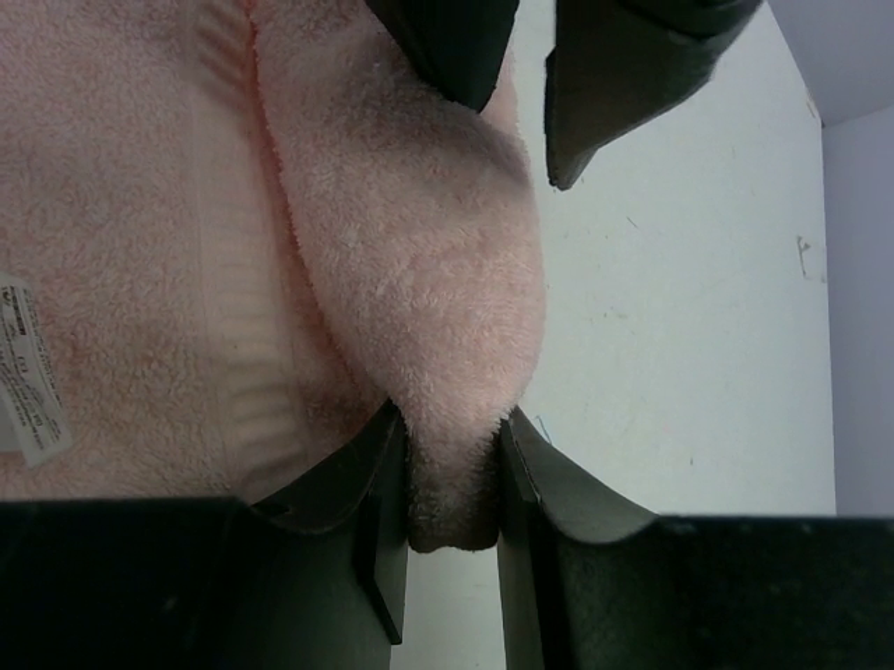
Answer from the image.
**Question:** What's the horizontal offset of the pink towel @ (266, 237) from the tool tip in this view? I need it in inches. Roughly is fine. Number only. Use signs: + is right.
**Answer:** -2

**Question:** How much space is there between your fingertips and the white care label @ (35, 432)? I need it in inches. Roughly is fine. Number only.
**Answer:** 4

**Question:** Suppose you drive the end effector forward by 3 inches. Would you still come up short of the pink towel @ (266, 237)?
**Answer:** No

